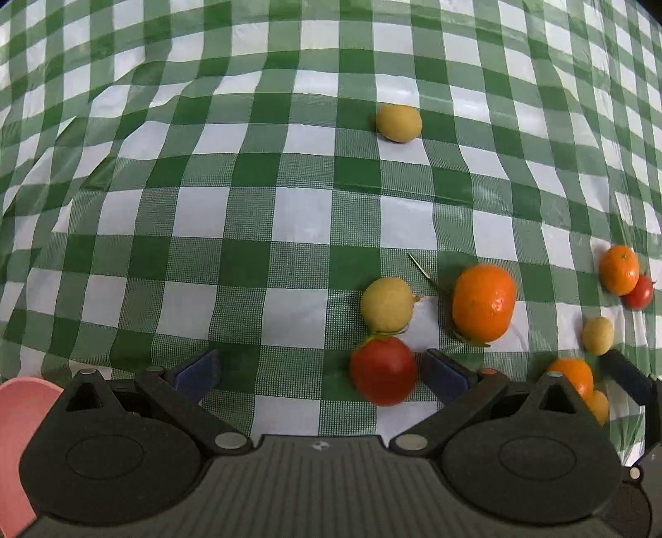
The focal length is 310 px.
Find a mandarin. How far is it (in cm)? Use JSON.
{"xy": [484, 303], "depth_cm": 12.5}
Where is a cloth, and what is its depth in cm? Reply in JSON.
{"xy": [248, 207], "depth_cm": 16.5}
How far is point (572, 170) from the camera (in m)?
0.177
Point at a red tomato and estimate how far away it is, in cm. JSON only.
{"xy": [383, 371], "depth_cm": 12.5}
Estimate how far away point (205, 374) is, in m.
0.119
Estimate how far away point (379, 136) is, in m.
0.180
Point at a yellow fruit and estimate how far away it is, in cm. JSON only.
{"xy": [387, 305], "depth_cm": 13.2}
